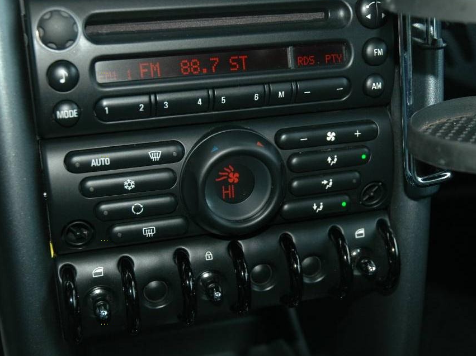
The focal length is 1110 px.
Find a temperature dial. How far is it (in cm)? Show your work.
Position in the image: (233, 182)
Edge pixels: (210, 231), (256, 133)
Size in pixels = √((256 − 210)² + (231 − 133)²) = 108 px
Actual size ≈ 5.6 cm
Distance = focal length × actual size / size in pixels = 1110 × 5.6 / 108 = 57.6 cm
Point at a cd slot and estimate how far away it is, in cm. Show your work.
Position in the image: (210, 22)
Edge pixels: (84, 29), (348, 13)
Size in pixels = √((348 − 84)² + (29 − 13)²) = 264 px
Actual size ≈ 13.2 cm
Distance = focal length × actual size / size in pixels = 1110 × 13.2 / 264 = 55.5 cm
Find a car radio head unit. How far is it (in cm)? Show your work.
Position in the image: (201, 56)
Edge pixels: (32, 62), (393, 48)
Size in pixels = √((393 − 32)² + (62 − 48)²) = 361 px
Actual size ≈ 18.1 cm
Distance = focal length × actual size / size in pixels = 1110 × 18.1 / 361 = 55.7 cm
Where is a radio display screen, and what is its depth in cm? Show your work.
Position in the image: (220, 63)
Edge pixels: (94, 72), (344, 53)
Size in pixels = √((344 − 94)² + (72 − 53)²) = 251 px
Actual size ≈ 12.6 cm
Distance = focal length × actual size / size in pixels = 1110 × 12.6 / 251 = 55.7 cm
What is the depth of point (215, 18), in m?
0.56
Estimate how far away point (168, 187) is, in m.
0.57
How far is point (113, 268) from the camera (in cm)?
58.1
